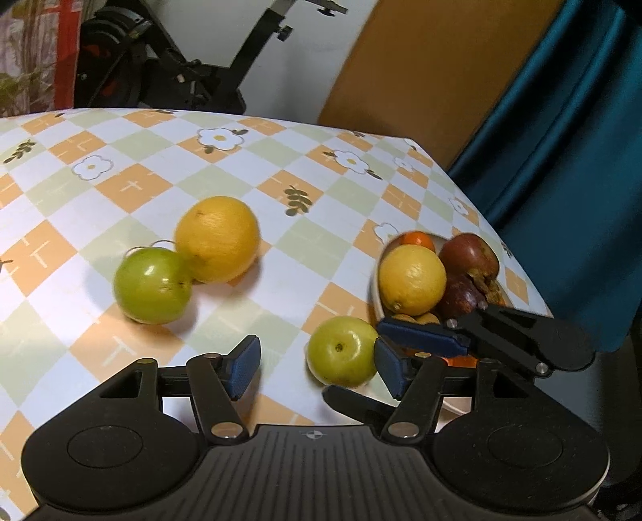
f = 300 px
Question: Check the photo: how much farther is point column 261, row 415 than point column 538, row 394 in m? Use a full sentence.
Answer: The distance from the camera to point column 261, row 415 minus the distance to point column 538, row 394 comes out to 0.10 m.

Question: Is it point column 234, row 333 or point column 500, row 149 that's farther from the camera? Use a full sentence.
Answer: Of point column 234, row 333 and point column 500, row 149, the one farther from the camera is point column 500, row 149.

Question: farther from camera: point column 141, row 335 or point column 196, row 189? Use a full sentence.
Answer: In this photo, of point column 141, row 335 and point column 196, row 189, the more distant one is point column 196, row 189.

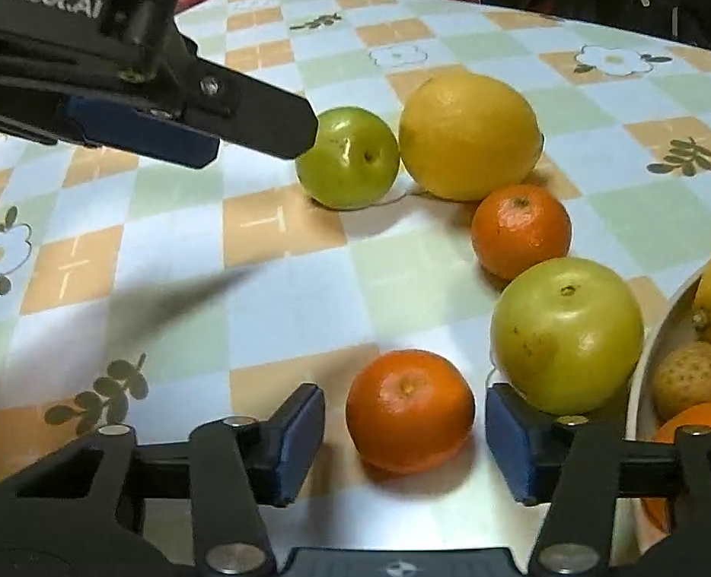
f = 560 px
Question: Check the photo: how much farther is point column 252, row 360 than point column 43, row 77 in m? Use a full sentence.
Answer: The distance from the camera to point column 252, row 360 minus the distance to point column 43, row 77 comes out to 0.10 m.

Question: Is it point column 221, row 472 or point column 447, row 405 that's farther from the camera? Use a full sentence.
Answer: Of point column 221, row 472 and point column 447, row 405, the one farther from the camera is point column 447, row 405.

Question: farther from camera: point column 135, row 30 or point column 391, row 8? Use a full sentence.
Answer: In this photo, of point column 135, row 30 and point column 391, row 8, the more distant one is point column 391, row 8.

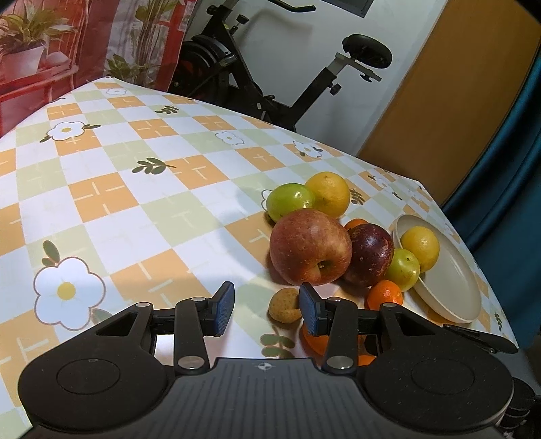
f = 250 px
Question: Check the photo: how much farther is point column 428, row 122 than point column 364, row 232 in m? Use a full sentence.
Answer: The distance from the camera to point column 428, row 122 minus the distance to point column 364, row 232 comes out to 0.34 m.

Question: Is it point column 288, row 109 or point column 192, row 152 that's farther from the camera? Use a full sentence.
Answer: Of point column 288, row 109 and point column 192, row 152, the one farther from the camera is point column 288, row 109.

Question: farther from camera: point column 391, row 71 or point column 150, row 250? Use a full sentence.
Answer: In this photo, of point column 391, row 71 and point column 150, row 250, the more distant one is point column 391, row 71.

